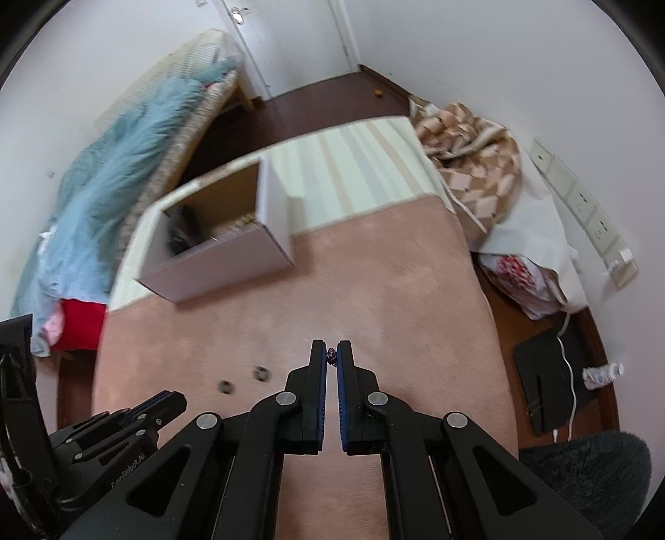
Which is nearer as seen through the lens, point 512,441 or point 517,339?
point 512,441

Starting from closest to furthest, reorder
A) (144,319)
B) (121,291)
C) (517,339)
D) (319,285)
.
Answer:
(319,285), (144,319), (121,291), (517,339)

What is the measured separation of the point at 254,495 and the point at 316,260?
0.782 feet

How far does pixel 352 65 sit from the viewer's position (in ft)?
5.67

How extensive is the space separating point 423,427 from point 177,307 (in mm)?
325

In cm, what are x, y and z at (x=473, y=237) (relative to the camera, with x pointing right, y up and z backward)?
(36.6, 11.6, -57.9)

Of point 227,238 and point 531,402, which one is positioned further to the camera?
point 531,402

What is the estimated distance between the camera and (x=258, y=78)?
5.576 feet

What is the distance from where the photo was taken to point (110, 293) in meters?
0.42

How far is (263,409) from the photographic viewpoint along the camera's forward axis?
66mm

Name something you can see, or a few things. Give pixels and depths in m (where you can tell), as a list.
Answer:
- checkered tan blanket (478, 158): 0.572 m
- wall sockets (590, 216)

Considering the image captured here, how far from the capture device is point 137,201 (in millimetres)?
538

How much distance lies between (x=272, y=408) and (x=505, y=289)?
0.66 m

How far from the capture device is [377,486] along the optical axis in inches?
5.90

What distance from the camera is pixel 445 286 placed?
215mm

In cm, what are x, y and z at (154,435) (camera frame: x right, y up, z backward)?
(-11.1, -9.7, -11.2)

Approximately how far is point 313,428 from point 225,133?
7.500 ft

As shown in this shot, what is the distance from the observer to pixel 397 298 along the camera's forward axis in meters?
0.22
